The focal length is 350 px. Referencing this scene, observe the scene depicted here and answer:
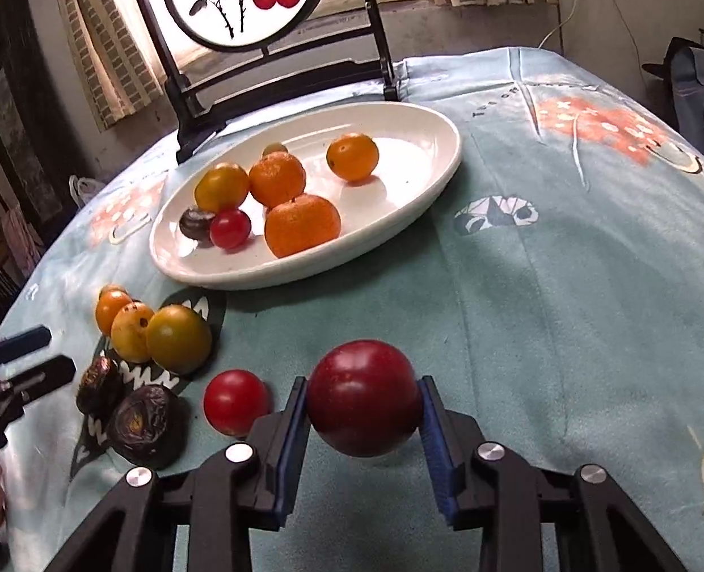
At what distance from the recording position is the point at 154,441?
0.136 meters

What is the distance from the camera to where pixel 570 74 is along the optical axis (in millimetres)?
340

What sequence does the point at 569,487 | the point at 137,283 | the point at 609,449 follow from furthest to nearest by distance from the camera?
the point at 137,283
the point at 609,449
the point at 569,487

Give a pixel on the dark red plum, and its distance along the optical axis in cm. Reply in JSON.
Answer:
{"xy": [364, 398], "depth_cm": 9.4}

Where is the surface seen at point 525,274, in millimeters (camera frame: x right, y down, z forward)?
(77, -5, 143)

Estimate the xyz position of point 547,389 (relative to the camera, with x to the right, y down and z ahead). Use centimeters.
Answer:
(7.4, 3.9, 11.3)

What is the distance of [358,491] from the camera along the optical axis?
11.5 cm

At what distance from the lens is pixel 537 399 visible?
11.4cm

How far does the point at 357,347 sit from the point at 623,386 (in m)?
0.101

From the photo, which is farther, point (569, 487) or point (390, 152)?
point (390, 152)

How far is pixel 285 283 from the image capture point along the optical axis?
20.5cm

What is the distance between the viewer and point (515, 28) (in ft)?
2.451

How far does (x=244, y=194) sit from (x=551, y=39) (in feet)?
3.491

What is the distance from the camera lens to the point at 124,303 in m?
0.222

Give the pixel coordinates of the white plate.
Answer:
(428, 178)

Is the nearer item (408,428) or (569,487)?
(569,487)

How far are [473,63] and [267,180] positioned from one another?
0.453 meters

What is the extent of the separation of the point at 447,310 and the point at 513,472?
0.341 feet

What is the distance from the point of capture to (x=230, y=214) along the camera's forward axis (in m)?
0.230

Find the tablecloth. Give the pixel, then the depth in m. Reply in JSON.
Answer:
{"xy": [598, 297], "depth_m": 0.126}
